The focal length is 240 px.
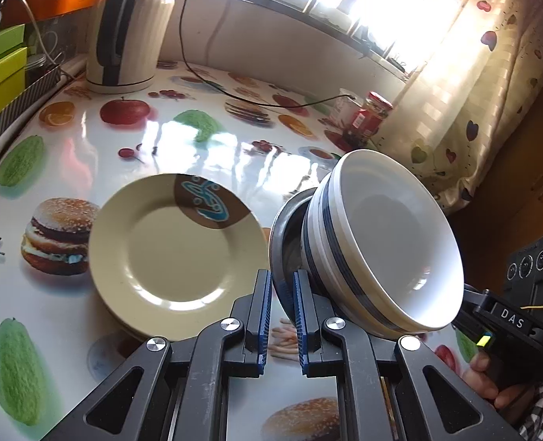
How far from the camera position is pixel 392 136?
2.034ft

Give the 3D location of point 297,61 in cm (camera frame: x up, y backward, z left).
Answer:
(42.6, -54.5, -6.5)

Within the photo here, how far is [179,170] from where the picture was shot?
10.50 inches

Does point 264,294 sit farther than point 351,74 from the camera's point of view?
No

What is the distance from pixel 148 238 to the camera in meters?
0.178

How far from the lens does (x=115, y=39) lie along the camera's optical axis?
22.7 cm

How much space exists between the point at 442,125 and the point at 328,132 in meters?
0.346

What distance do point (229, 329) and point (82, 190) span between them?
22.8 centimetres

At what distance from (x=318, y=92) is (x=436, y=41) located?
416mm

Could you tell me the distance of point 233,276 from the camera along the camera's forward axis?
0.188 m

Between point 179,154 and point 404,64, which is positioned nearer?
point 179,154

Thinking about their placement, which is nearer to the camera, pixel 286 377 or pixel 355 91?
pixel 286 377

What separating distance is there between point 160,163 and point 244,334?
24.5 cm

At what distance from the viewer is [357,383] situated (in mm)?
49

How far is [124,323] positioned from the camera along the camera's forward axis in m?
0.127

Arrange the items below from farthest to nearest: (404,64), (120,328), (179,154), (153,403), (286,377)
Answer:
(404,64) > (179,154) > (286,377) > (120,328) > (153,403)

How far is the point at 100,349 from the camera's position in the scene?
128mm

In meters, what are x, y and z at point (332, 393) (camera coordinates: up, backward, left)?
(-0.159, -0.175, -0.054)

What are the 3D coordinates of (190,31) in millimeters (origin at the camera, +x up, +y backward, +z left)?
(455, -428, 203)

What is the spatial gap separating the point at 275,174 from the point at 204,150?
0.343 ft

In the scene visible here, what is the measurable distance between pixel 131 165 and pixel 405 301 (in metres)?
0.293

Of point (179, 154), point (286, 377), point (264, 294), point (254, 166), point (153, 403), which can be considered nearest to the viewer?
point (153, 403)

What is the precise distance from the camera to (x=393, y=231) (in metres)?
0.148
